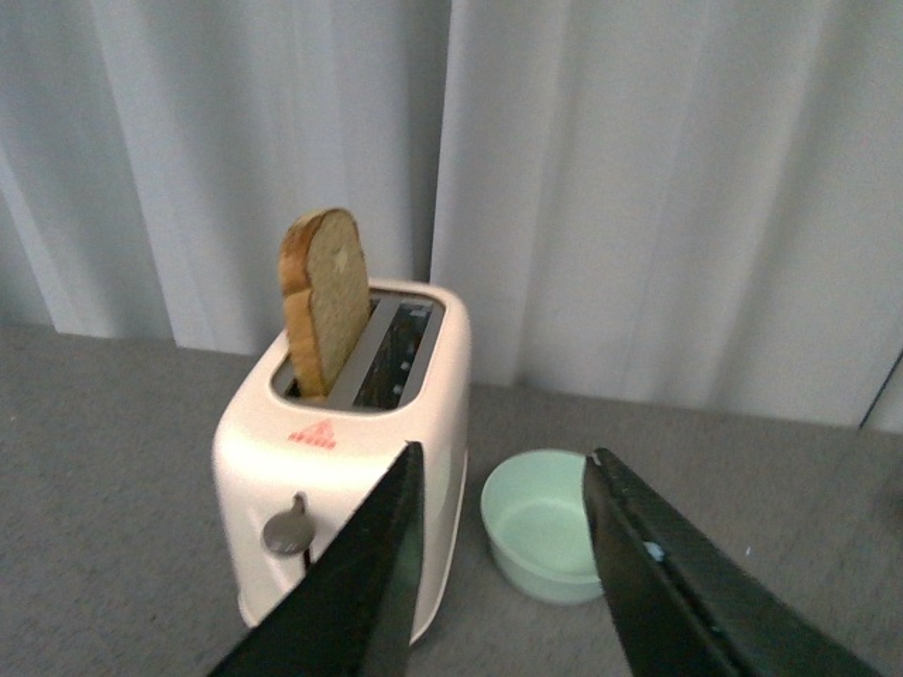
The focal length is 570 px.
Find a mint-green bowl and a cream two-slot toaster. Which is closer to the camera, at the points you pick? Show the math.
Mint-green bowl: pixel (531, 501), depth ≈ 46.5 cm
Cream two-slot toaster: pixel (292, 454), depth ≈ 27.7 cm
Depths: 27.7 < 46.5
Answer: cream two-slot toaster
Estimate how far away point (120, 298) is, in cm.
64.7
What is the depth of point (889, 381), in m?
0.567
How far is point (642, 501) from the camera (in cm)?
8.1
